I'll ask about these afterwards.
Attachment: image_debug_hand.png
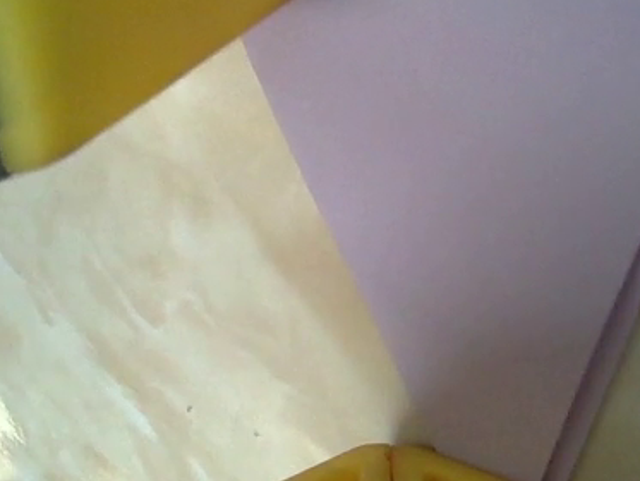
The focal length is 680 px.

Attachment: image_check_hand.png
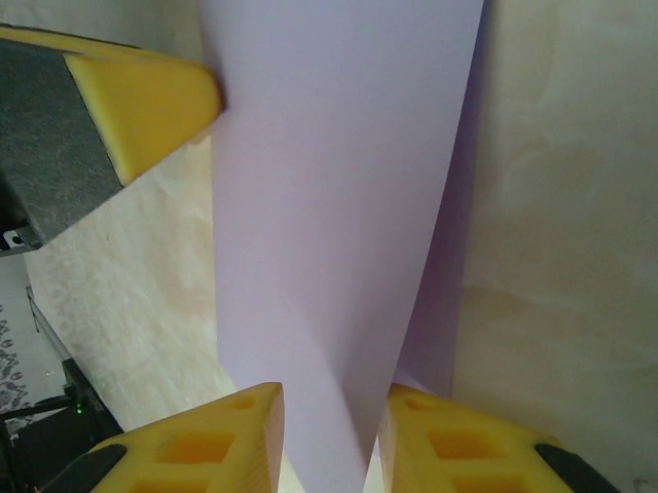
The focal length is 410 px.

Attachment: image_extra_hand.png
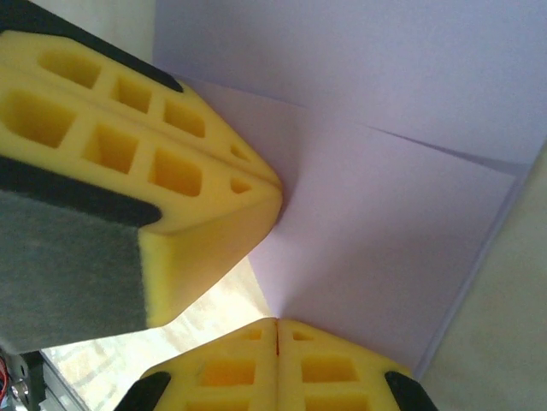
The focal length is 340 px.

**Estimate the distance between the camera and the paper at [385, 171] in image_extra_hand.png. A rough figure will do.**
0.07m

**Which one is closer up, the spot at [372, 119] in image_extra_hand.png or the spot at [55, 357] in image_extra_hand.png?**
the spot at [372, 119] in image_extra_hand.png

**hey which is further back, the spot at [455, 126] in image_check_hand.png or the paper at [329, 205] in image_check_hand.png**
the paper at [329, 205] in image_check_hand.png

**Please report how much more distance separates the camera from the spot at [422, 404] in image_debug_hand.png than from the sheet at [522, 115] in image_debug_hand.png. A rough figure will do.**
0.02m

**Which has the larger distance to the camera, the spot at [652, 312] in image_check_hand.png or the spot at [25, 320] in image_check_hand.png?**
the spot at [25, 320] in image_check_hand.png

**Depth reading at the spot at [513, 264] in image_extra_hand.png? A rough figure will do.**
0.06m

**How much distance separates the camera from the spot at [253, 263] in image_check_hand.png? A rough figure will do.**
0.14m

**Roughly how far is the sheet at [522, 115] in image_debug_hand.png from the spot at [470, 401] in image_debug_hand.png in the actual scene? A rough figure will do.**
0.04m

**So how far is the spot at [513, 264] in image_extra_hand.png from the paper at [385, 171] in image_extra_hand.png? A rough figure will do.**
0.03m

